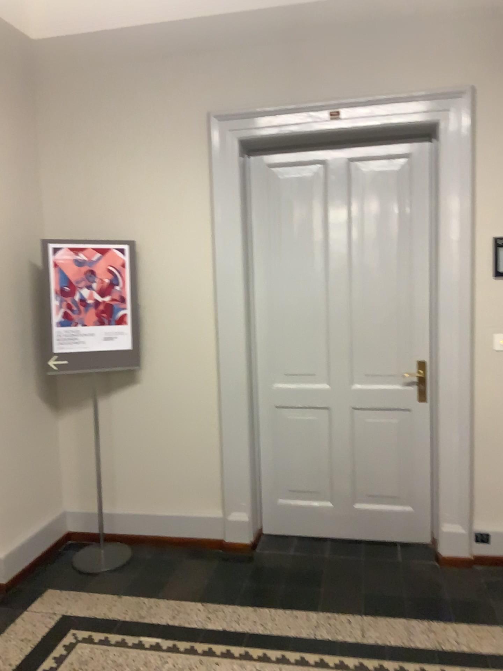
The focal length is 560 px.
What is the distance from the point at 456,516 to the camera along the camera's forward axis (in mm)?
3070

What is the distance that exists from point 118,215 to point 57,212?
1.26 feet

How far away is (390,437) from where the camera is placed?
3.25 meters

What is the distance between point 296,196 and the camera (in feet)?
10.6

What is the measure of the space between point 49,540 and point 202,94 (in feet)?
8.80

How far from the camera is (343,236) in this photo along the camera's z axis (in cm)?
320

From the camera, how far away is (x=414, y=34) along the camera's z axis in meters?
2.88

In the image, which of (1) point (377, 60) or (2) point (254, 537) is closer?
(1) point (377, 60)

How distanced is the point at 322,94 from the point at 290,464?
2.11m

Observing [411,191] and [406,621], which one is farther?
[411,191]

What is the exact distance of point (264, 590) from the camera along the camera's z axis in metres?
2.81

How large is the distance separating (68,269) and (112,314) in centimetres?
34

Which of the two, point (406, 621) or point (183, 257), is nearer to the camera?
point (406, 621)

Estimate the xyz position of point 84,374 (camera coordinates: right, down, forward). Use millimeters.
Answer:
(-1011, 283, 3395)

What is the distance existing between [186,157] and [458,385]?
76.6 inches

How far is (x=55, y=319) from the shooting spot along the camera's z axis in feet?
10.1

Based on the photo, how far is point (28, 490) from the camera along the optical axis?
3.14 meters

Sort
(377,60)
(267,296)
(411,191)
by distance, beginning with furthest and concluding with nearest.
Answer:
(267,296)
(411,191)
(377,60)

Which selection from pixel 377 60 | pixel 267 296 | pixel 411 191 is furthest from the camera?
pixel 267 296

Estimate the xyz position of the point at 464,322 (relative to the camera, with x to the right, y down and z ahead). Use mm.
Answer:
(1103, -30, 2893)

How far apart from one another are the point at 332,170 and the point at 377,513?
2.02 meters

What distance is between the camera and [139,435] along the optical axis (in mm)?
3377

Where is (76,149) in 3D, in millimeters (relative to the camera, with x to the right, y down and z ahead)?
(-1025, -1049, 3287)
